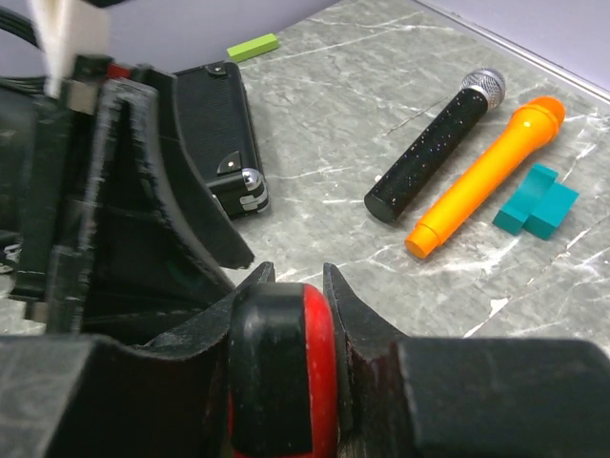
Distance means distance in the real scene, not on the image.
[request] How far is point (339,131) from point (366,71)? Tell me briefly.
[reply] Close to 0.12 m.
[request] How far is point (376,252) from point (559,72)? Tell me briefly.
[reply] Close to 0.36 m.
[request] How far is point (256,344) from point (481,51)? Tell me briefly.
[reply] Close to 0.57 m.
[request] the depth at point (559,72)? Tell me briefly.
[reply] Maybe 0.48 m.
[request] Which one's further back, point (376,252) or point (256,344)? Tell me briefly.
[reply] I think point (376,252).
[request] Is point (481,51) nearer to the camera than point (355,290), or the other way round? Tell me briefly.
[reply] Closer: point (355,290)
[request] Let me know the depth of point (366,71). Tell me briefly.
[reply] It's 0.52 m away.
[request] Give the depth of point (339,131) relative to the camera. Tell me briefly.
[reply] The depth is 0.46 m.
